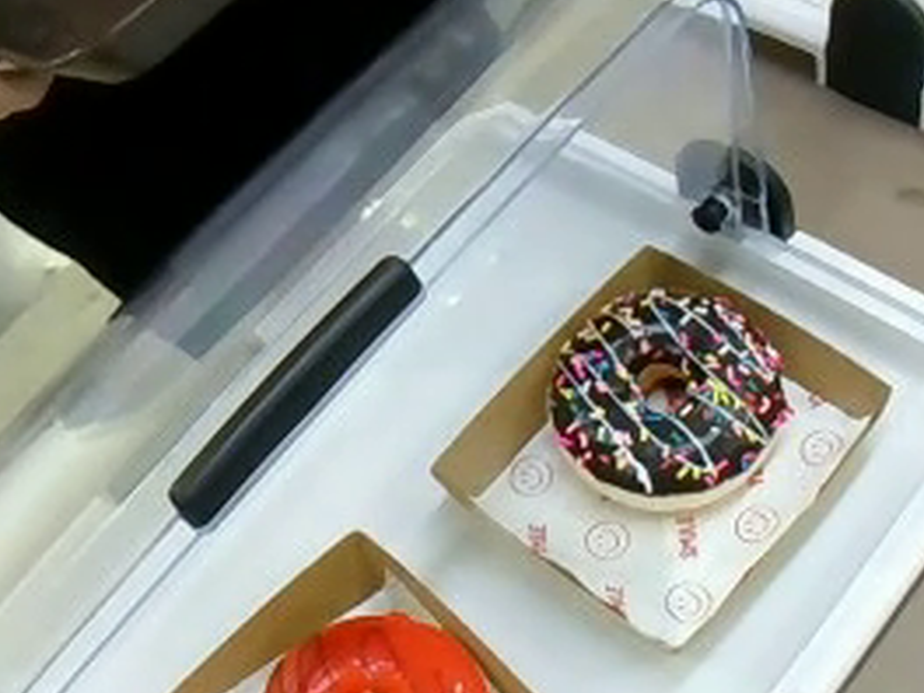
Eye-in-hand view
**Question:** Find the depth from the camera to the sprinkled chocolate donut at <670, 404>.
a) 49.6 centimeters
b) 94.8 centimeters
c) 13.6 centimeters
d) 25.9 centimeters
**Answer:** a

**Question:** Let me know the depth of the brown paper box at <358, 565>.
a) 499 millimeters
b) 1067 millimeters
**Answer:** a

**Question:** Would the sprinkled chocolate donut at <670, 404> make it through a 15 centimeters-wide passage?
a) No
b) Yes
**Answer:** b

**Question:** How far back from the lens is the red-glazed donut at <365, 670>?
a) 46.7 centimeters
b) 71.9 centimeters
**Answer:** a

